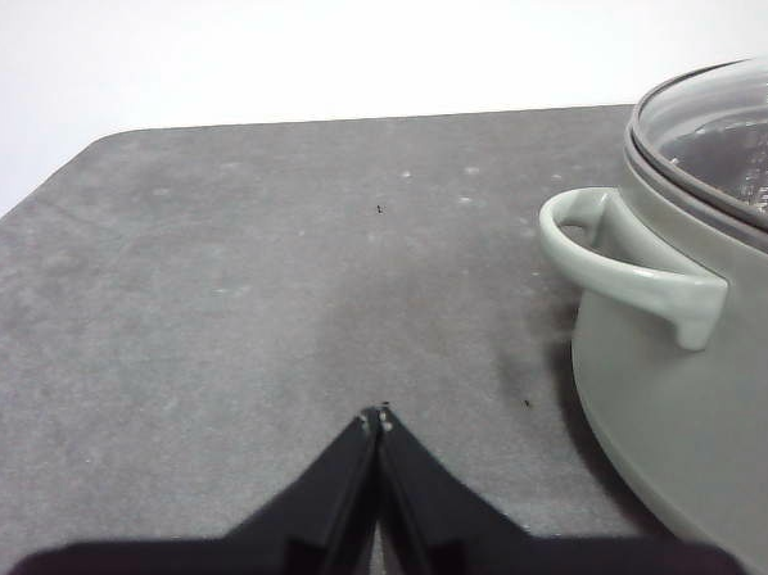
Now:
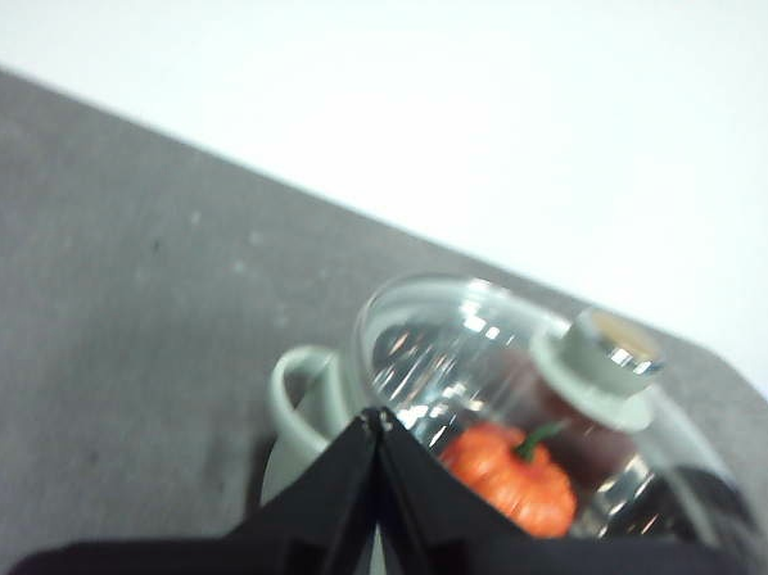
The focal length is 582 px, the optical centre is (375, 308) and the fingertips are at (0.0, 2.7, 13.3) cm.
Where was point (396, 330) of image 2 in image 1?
[692, 141]
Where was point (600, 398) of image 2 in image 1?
out of view
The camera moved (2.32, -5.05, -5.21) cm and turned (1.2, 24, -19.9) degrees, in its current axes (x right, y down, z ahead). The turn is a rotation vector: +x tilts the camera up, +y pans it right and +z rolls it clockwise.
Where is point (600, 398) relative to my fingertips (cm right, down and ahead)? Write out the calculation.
Match in image 1: out of view, so can't triangulate
Depth by eye ~ 27.2 cm
Right of the camera = (x - centre x) * depth / focal length = (600 - 375) * 27.2 / 582 = 10.5 cm
Down from the camera = (y - centre y) * depth / focal length = (398 - 308) * 27.2 / 582 = 4.2 cm
Offset = (right, down, depth) - fingertips = (10.5, 4.2, 27.2) - (0.0, 2.7, 13.3) = (10.5, 1.5, 13.9) cm
Is that point where the fingertips would close? no
